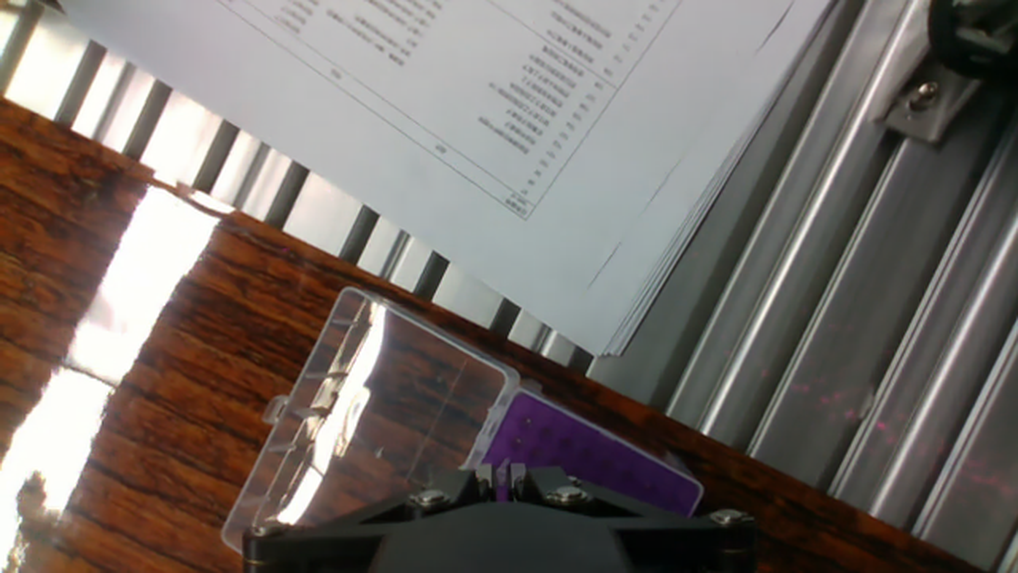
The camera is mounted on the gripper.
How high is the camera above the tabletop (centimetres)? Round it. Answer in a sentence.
It's 33 centimetres up.

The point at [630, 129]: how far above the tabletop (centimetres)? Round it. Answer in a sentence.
Its height is 0 centimetres.

